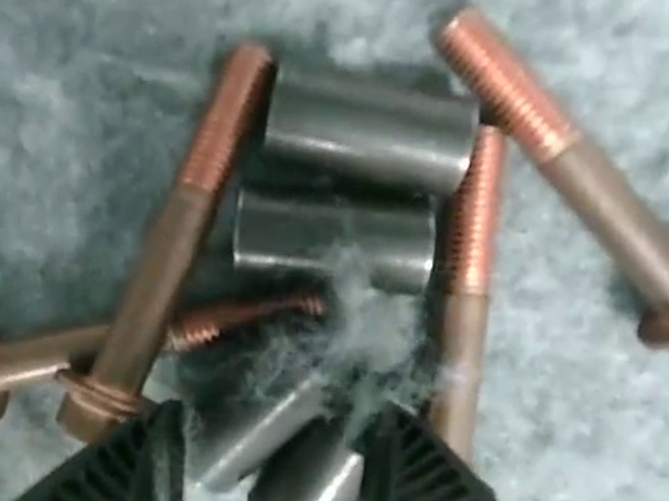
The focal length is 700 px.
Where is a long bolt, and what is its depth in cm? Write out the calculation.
Position in the image: (103, 397)
Edges: (76, 436), (270, 74)
Size in the image = sqrt((270 - 76)**2 + (436 - 74)**2) = 411 px
Physical size ~ 7.2 cm
Distance from the camera = focal length * physical size / size in the image = 700 * 7.2 / 411 = 12.3 cm
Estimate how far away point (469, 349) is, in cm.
12.5
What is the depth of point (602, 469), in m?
0.136
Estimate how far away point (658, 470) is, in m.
0.135
